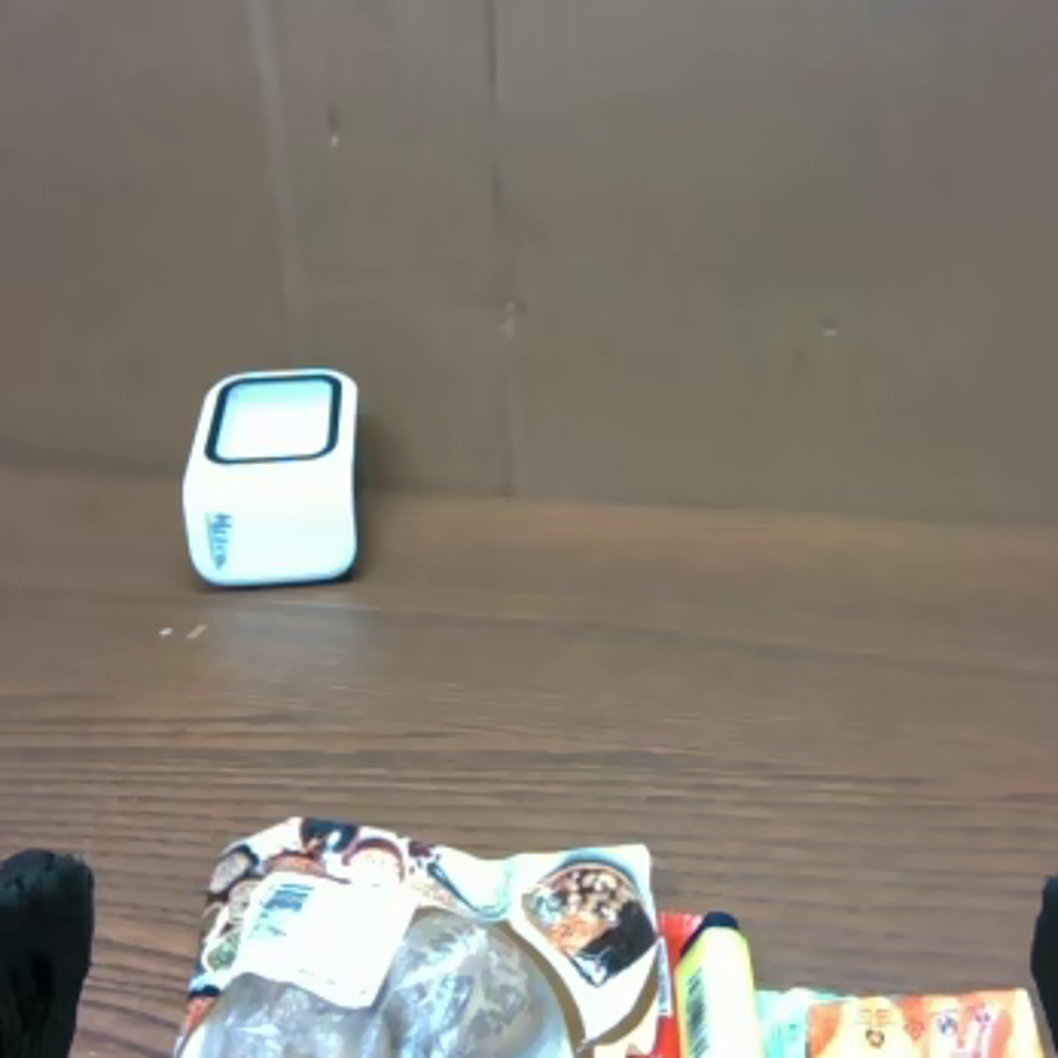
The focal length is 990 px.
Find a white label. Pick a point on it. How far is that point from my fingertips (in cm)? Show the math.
Where the fingertips would meet: pixel (565, 908), depth ≈ 9.5 cm
White label: pixel (321, 931), depth ≈ 28.3 cm
Ahead = object depth - fingertip depth = 28.3 - 9.5 = 18.8 cm
Right of the fingertips ≈ -7.0 cm
Down from the fingertips ≈ 7.6 cm
Total distance = sqrt(ahead^2 + right^2 + down^2) = sqrt(18.8^2 + (-7.0)^2 + 7.6^2) = 21.5 cm
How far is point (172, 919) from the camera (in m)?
0.331
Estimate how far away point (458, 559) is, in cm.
57.2
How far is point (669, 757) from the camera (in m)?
0.405
